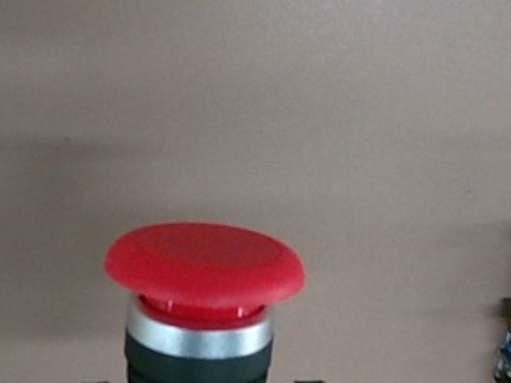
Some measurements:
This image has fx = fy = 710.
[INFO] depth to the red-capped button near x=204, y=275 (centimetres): 12.6
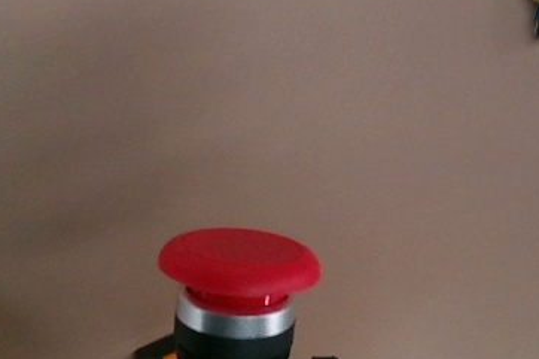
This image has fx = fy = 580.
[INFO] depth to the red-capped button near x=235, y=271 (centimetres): 12.7
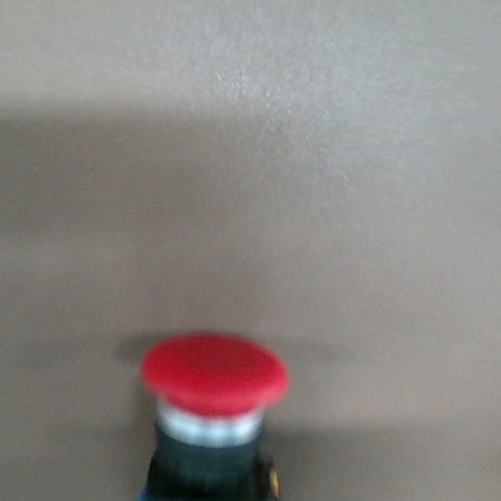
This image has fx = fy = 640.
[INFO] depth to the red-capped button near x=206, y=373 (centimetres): 16.1
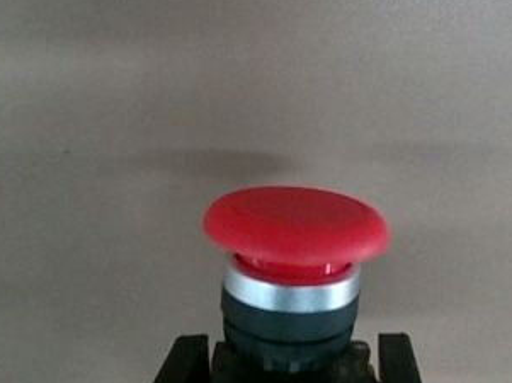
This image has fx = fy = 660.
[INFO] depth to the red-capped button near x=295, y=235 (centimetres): 12.7
